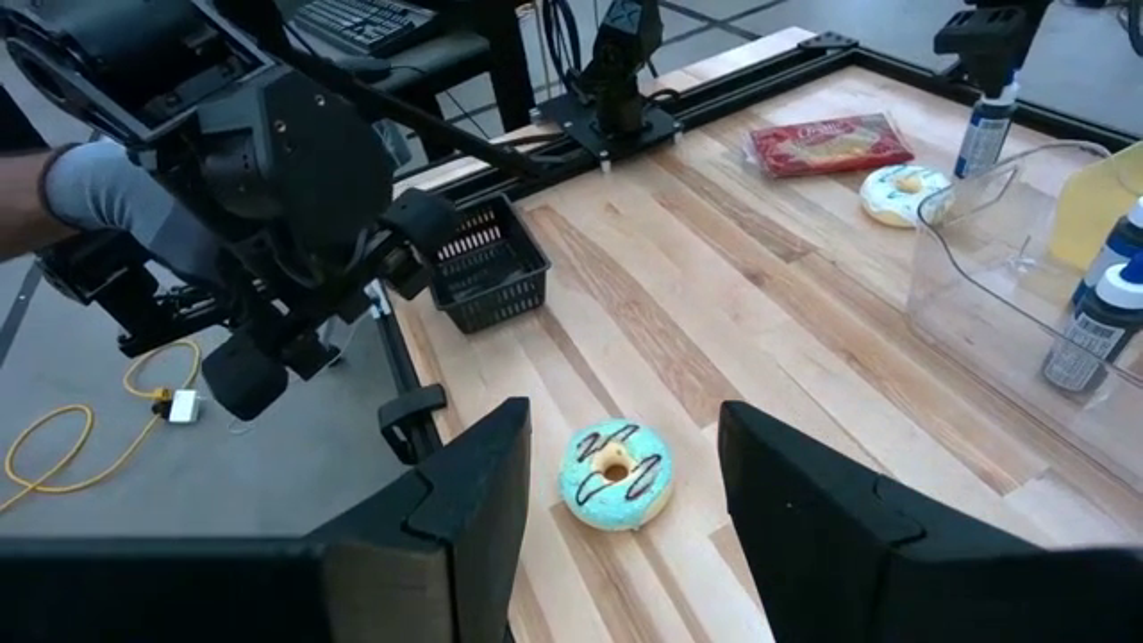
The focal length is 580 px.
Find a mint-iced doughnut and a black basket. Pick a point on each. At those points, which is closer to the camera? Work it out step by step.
Mint-iced doughnut: pixel (617, 470), depth: about 41.2 cm
Black basket: pixel (493, 265), depth: about 63.8 cm
Compare the depths: 41.2 < 63.8
Answer: mint-iced doughnut
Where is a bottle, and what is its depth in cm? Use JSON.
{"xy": [1104, 322], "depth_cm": 37.1}
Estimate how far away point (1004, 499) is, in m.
0.37
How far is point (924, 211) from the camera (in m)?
0.43
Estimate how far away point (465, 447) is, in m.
0.08
